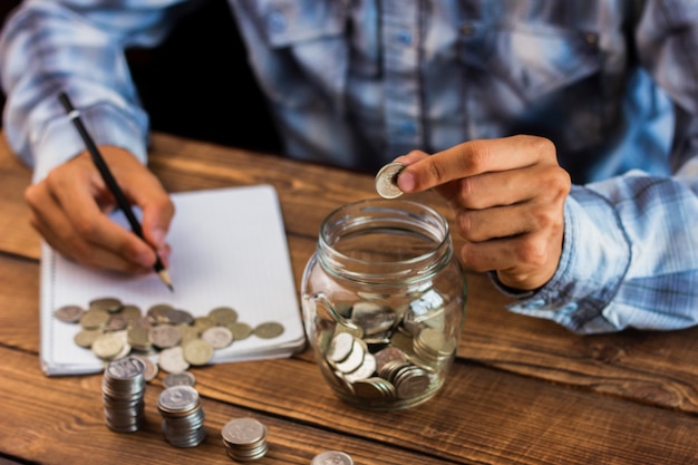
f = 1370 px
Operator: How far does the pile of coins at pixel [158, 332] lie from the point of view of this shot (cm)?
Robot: ~83.4 cm
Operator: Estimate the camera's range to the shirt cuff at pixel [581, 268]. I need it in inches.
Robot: ~32.0 in
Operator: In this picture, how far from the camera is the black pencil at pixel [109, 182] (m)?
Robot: ~0.919 m
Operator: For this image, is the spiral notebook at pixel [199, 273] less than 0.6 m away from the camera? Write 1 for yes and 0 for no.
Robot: 0
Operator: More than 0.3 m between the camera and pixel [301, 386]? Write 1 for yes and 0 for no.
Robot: 1
